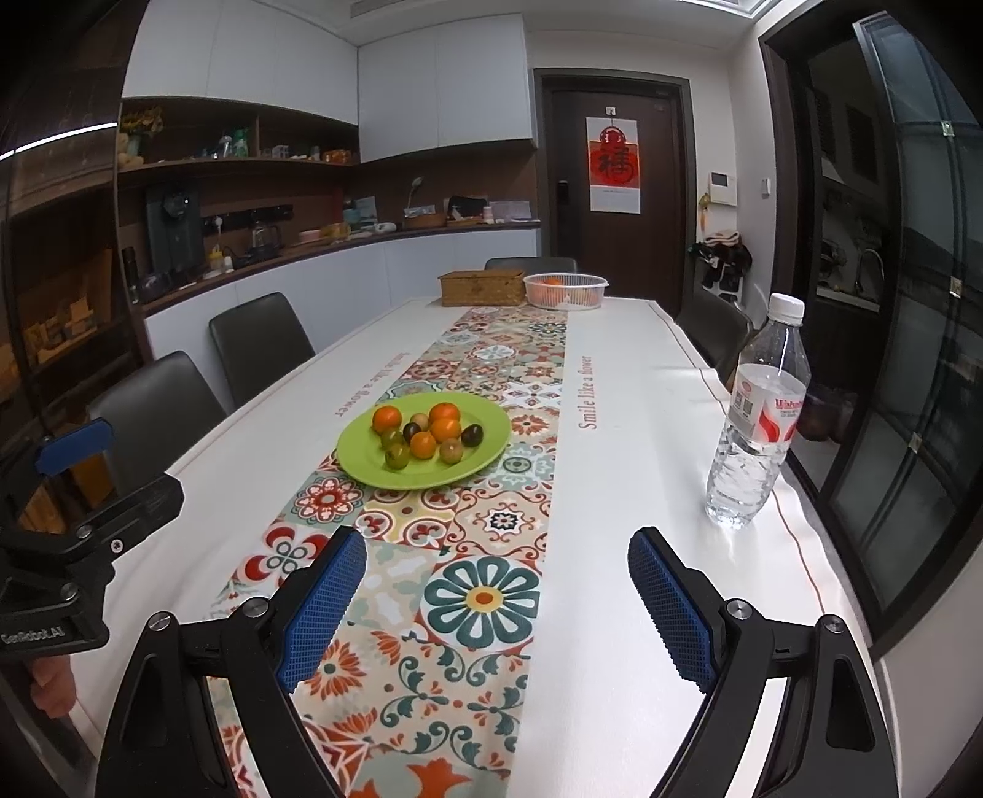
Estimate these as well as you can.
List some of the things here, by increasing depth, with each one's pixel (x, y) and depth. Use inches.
patterned table runner: [419, 690], 8.2 in
clear plastic water bottle: [772, 377], 9.5 in
cherry tomato: [397, 457], 16.4 in
cherry tomato: [451, 450], 16.6 in
orange fruit: [422, 445], 17.0 in
green plate: [360, 453], 17.5 in
cherry tomato: [472, 436], 17.6 in
orange fruit: [442, 429], 17.9 in
orange fruit: [385, 418], 18.9 in
orange fruit: [442, 410], 19.1 in
dark gray chair: [715, 326], 28.0 in
white plastic basket: [555, 291], 40.4 in
dark gray chair: [257, 341], 41.8 in
brown woven box: [505, 287], 43.4 in
dark gray chair: [531, 265], 53.4 in
white intercom panel: [722, 186], 66.1 in
red wall calendar: [613, 147], 73.7 in

